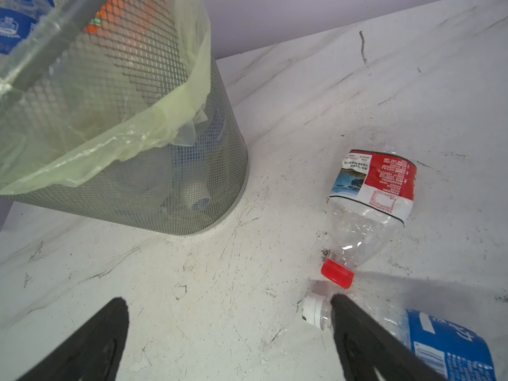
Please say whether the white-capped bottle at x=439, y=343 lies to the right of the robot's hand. yes
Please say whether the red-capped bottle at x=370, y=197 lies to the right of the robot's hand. yes
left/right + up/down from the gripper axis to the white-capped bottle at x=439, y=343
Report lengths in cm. right: 17.1; down: 9.4
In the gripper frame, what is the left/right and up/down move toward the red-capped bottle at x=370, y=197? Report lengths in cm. right: 16.0; down: 3.0
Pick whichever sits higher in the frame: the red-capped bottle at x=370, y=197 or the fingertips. the red-capped bottle at x=370, y=197
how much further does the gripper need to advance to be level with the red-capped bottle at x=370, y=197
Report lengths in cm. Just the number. 14.7
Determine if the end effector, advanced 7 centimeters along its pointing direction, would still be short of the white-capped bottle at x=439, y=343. no
